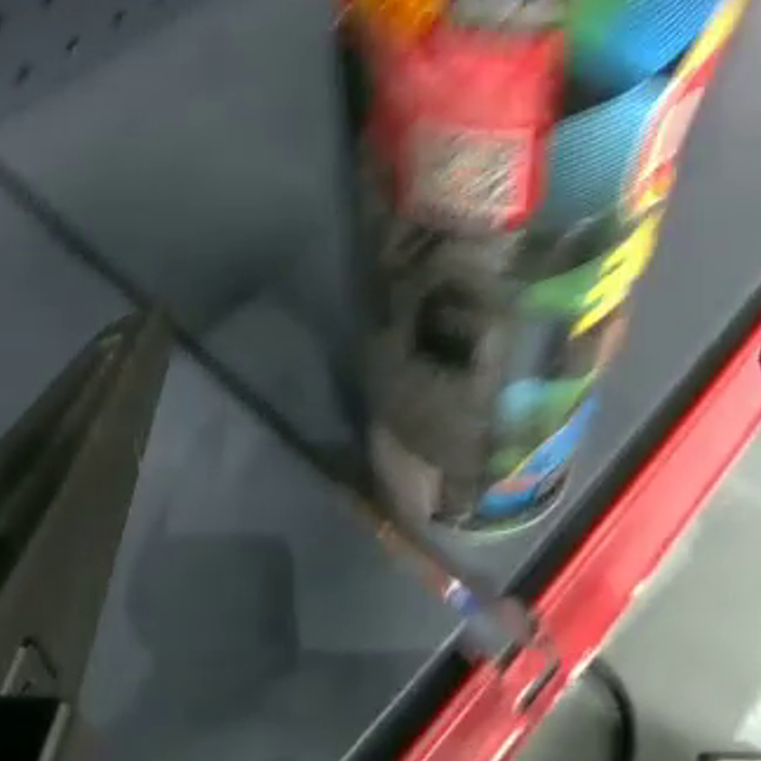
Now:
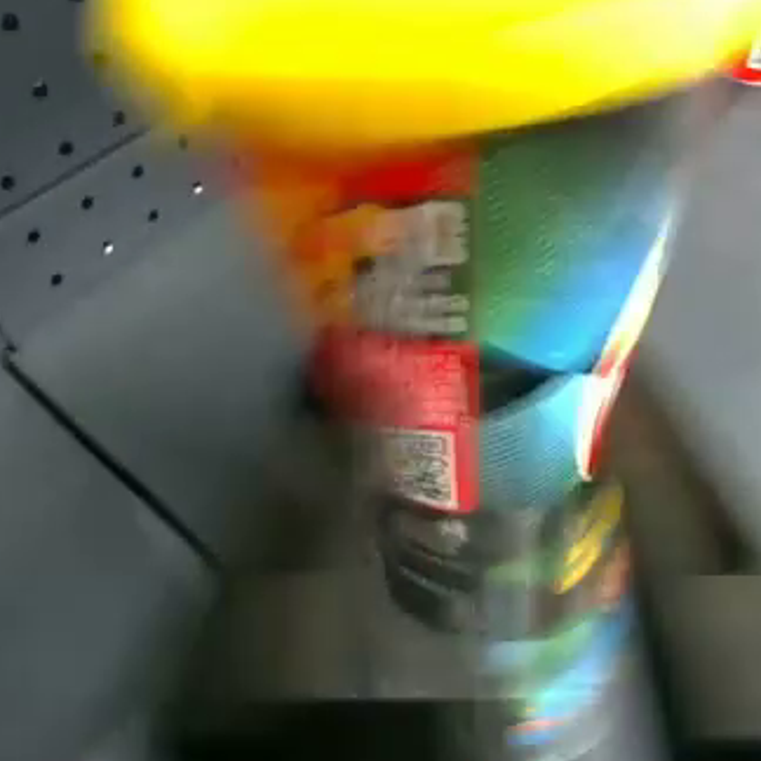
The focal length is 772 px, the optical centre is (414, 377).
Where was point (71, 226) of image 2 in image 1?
[34, 17]
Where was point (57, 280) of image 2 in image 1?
[23, 74]
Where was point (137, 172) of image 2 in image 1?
out of view
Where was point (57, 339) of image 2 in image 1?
[24, 132]
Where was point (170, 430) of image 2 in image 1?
[129, 214]
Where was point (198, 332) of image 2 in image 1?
[159, 128]
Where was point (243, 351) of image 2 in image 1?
[201, 146]
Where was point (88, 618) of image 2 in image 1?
[46, 367]
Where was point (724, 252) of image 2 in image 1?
hidden
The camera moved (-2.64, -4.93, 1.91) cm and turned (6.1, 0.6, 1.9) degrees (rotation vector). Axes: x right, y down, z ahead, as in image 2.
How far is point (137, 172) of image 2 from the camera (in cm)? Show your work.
Match in image 1: out of view, so can't triangulate
Depth by eye ≈ 32.4 cm
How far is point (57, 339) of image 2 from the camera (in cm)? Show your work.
Match in image 1: (24, 132)
Lens distortion: small
With the camera's turn undone = (24, 132) rotated by (-6.1, -0.6, -1.9) degrees = (18, 232)
Disparity in y = 232 - 339 = -107 px
Pixels from centre = 232 - 377 = -145 px
Depth = (focal length * move down - pixels from centre * move ahead) / disparity = (772 * (-4.93) - (-145) * 1.91) / (-107) = (-3805.96 - (-276.95)) / (-107) = -3529.01 / (-107) = 33.0 cm
